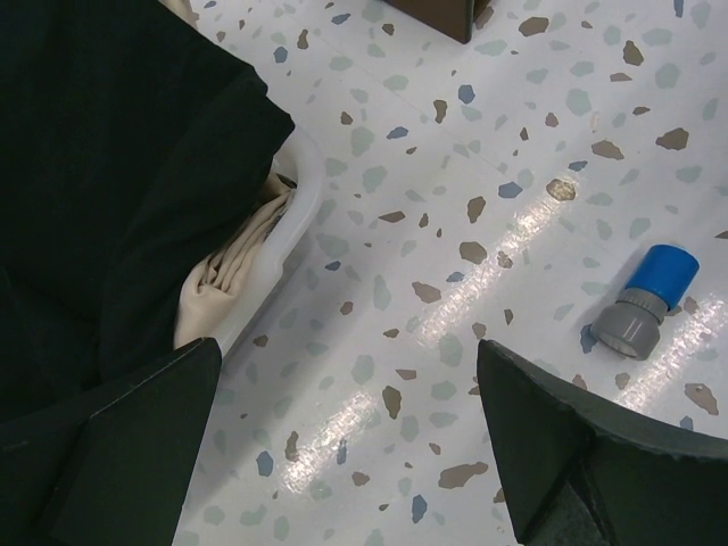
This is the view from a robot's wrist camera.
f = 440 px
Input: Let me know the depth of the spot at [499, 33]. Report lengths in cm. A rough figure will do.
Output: 33
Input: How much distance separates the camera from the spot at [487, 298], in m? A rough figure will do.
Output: 0.29
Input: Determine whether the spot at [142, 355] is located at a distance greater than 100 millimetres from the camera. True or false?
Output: true
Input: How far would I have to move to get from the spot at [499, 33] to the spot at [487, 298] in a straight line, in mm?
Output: 200
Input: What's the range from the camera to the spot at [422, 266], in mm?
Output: 301
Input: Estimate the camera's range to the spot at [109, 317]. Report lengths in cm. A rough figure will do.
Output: 19
